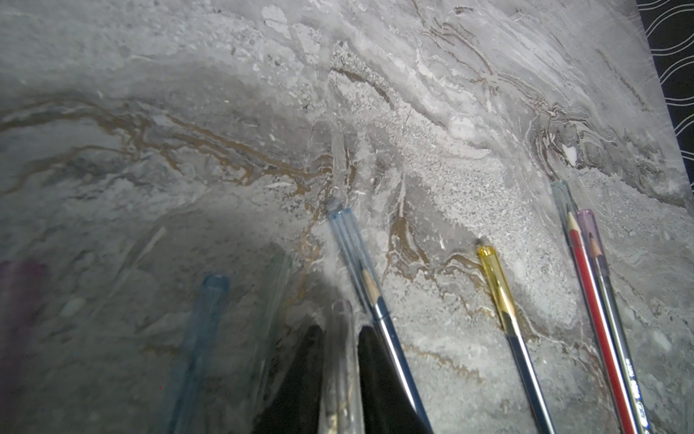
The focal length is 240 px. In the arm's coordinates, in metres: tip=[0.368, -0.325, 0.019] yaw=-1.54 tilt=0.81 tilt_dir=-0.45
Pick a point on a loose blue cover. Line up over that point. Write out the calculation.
Loose blue cover: at (210, 319)
Going straight down, the gripper lands at: (337, 340)
Error right in the image ≈ -0.048 m
Error up in the image ≈ 0.010 m
Image right, in the arm's axes = (cos(yaw), sin(yaw)) = (cos(-1.54), sin(-1.54)) = (0.031, -1.000)
Image up, in the arm's axes = (-sin(yaw), cos(yaw)) = (1.000, 0.031)
Move = error right · image right + error up · image up = -0.048 · (0.031, -1.000) + 0.010 · (1.000, 0.031) = (0.009, 0.048) m
Goal = tip + move = (0.368, -0.325) + (0.009, 0.048) = (0.377, -0.277) m
Length of the move = √(0.009² + 0.048²) = 0.049 m
Already lined up (within 0.02 m)? 0.049 ≥ 0.02, so no
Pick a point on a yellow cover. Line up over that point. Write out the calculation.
Yellow cover: at (496, 281)
Going straight down, the gripper lands at: (337, 340)
Error right in the image ≈ 0.092 m
Error up in the image ≈ 0.019 m
Image right, in the arm's axes = (cos(yaw), sin(yaw)) = (cos(-1.54), sin(-1.54)) = (0.031, -1.000)
Image up, in the arm's axes = (-sin(yaw), cos(yaw)) = (1.000, 0.031)
Move = error right · image right + error up · image up = 0.092 · (0.031, -1.000) + 0.019 · (1.000, 0.031) = (0.022, -0.091) m
Goal = tip + move = (0.368, -0.325) + (0.022, -0.091) = (0.390, -0.416) m
Length of the move = √(0.022² + (-0.091)²) = 0.094 m
Already lined up (within 0.02 m)? 0.094 ≥ 0.02, so no
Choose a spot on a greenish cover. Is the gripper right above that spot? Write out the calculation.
Greenish cover: at (561, 199)
Going straight down, the gripper lands at: (337, 340)
Error right in the image ≈ 0.183 m
Error up in the image ≈ 0.072 m
Image right, in the arm's axes = (cos(yaw), sin(yaw)) = (cos(-1.54), sin(-1.54)) = (0.031, -1.000)
Image up, in the arm's axes = (-sin(yaw), cos(yaw)) = (1.000, 0.031)
Move = error right · image right + error up · image up = 0.183 · (0.031, -1.000) + 0.072 · (1.000, 0.031) = (0.078, -0.181) m
Goal = tip + move = (0.368, -0.325) + (0.078, -0.181) = (0.446, -0.506) m
Length of the move = √(0.078² + (-0.181)²) = 0.197 m
Lined up (within 0.02 m)? 0.197 ≥ 0.02, so no
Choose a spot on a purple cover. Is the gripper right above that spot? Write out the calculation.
Purple cover: at (588, 229)
Going straight down, the gripper lands at: (337, 340)
Error right in the image ≈ 0.201 m
Error up in the image ≈ 0.051 m
Image right, in the arm's axes = (cos(yaw), sin(yaw)) = (cos(-1.54), sin(-1.54)) = (0.031, -1.000)
Image up, in the arm's axes = (-sin(yaw), cos(yaw)) = (1.000, 0.031)
Move = error right · image right + error up · image up = 0.201 · (0.031, -1.000) + 0.051 · (1.000, 0.031) = (0.057, -0.199) m
Goal = tip + move = (0.368, -0.325) + (0.057, -0.199) = (0.425, -0.524) m
Length of the move = √(0.057² + (-0.199)²) = 0.207 m
Lined up (within 0.02 m)? 0.207 ≥ 0.02, so no
